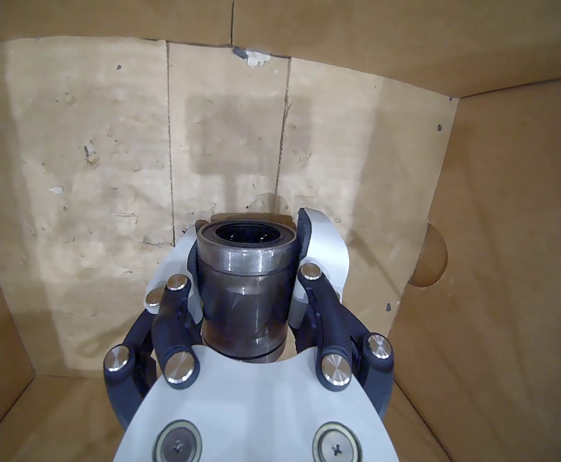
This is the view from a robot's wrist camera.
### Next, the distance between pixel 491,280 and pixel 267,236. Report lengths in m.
0.126

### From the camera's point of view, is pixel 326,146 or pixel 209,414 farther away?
pixel 326,146

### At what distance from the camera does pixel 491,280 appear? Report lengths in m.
0.104

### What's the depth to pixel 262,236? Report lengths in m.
0.116

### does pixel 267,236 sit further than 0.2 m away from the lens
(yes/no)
No.

